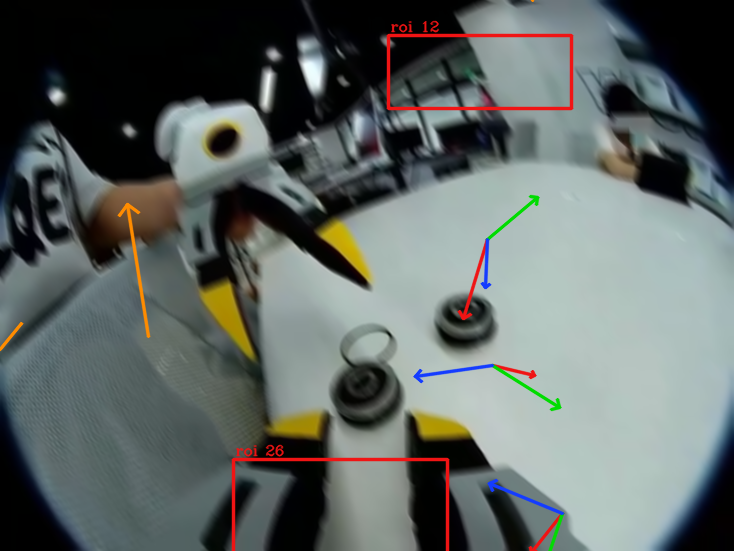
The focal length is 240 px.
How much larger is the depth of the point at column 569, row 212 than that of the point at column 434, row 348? 4.6 inches.
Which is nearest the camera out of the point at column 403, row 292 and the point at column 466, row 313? The point at column 466, row 313.
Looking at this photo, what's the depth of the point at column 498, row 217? 13.4 inches.
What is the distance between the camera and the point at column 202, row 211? 5.5 inches.
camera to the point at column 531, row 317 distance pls 6.2 inches.
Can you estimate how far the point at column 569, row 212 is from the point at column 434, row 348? 14.0 inches.
